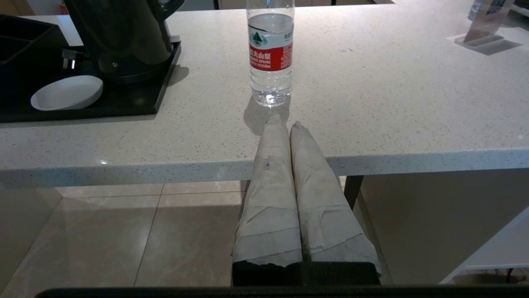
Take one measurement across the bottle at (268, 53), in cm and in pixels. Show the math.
True size ≈ 5.5 cm
Edges: (249, 53), (291, 53)
Size in pixels = 291 - 249 = 42 px
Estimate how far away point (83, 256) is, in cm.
115.8
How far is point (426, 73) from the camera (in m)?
0.440
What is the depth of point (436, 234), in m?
0.778
